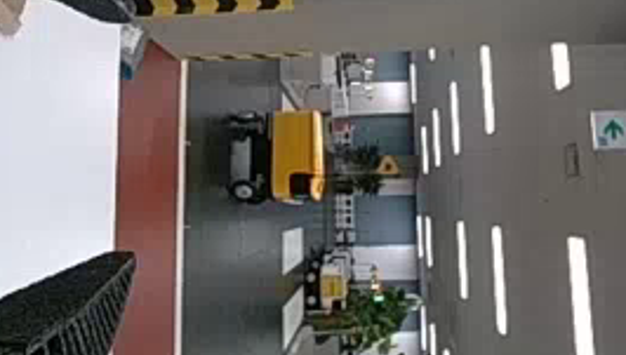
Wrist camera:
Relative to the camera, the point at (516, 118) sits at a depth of 528.3 centimetres.
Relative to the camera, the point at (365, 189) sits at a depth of 1310.7 centimetres.
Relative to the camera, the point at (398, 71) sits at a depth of 1304.1 centimetres.
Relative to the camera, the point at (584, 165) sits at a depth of 366.0 centimetres.
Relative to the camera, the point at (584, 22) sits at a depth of 241.0 centimetres.
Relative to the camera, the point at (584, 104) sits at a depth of 359.1 centimetres.
